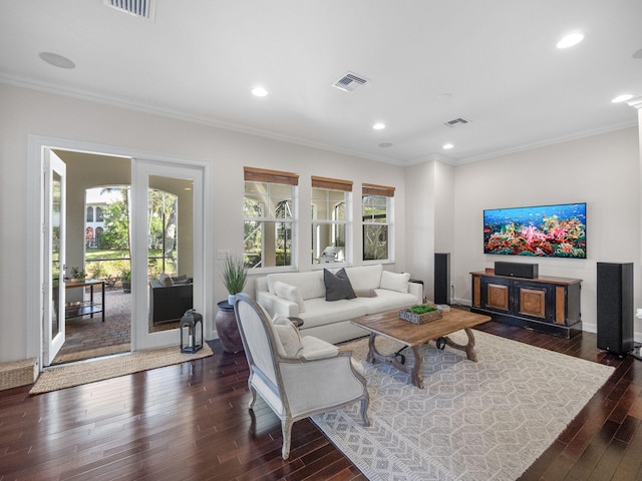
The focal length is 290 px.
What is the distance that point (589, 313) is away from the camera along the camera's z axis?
428 cm

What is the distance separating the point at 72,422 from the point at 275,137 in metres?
3.83

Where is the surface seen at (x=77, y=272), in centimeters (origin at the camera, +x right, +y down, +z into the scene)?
(-397, 52, 481)

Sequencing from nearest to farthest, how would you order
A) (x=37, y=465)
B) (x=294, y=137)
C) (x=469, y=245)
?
(x=37, y=465) < (x=294, y=137) < (x=469, y=245)

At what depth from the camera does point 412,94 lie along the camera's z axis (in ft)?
10.6

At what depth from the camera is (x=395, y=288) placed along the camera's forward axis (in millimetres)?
4840

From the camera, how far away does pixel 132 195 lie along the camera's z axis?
3.47m

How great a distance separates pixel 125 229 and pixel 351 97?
732cm

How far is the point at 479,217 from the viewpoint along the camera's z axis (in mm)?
5551

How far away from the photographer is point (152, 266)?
11.9 feet

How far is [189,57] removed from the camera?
2.53m

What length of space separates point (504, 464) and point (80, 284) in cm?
546

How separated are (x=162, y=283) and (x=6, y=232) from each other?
1.48 m

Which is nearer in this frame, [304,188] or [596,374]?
[596,374]

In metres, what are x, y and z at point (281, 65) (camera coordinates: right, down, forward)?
(-0.36, -1.58, 2.67)

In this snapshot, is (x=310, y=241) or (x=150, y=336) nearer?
(x=150, y=336)

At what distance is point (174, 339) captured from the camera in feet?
12.3

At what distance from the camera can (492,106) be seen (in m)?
3.51

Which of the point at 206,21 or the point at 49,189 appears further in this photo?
the point at 49,189

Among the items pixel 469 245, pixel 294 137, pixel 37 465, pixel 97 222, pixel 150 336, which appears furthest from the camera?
pixel 97 222

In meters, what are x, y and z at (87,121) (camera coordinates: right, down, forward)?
(-2.49, -1.27, 3.15)

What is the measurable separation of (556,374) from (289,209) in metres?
3.84

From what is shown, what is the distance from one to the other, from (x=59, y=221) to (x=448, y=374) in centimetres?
470
